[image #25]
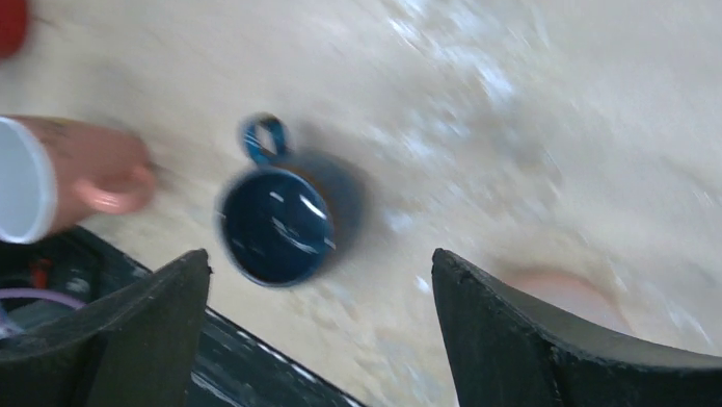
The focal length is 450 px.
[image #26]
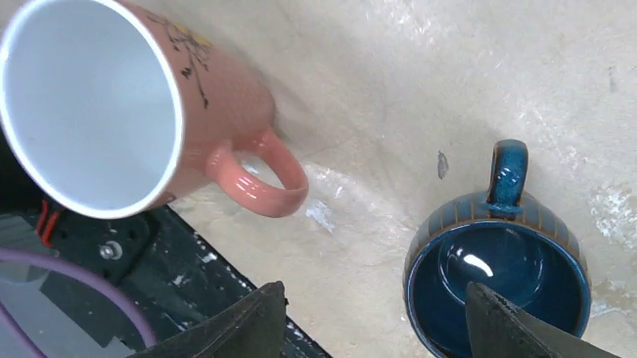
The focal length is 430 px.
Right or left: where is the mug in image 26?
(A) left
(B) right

(A) left

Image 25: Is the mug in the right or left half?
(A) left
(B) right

(A) left

